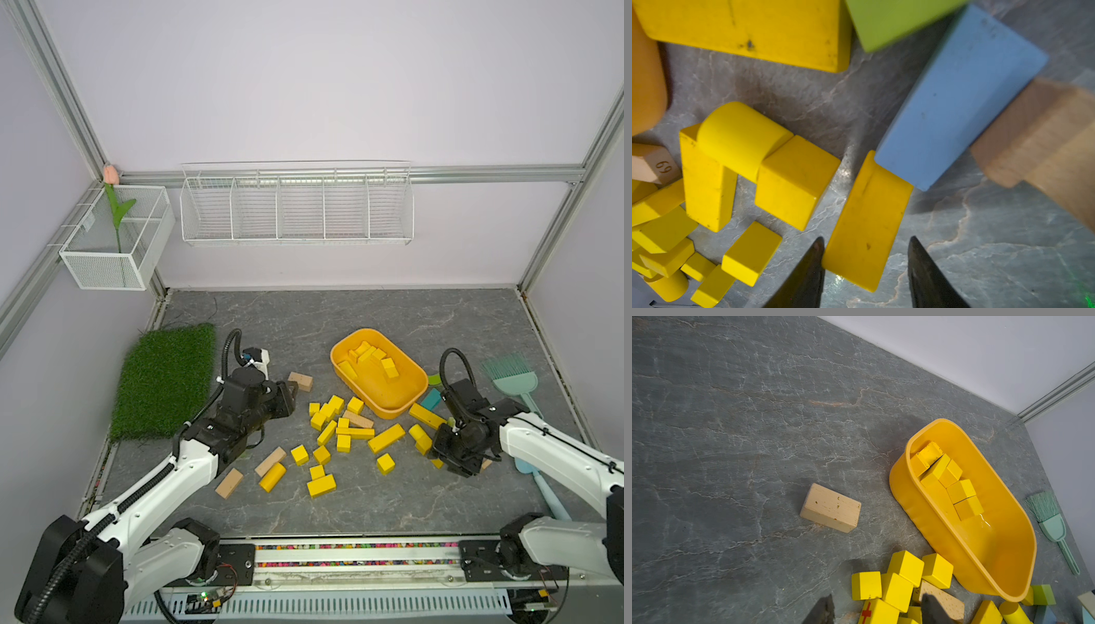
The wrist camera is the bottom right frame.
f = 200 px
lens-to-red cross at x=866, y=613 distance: 21.1 centimetres
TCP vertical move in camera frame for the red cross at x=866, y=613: down
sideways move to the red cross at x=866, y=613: 0.6 centimetres left
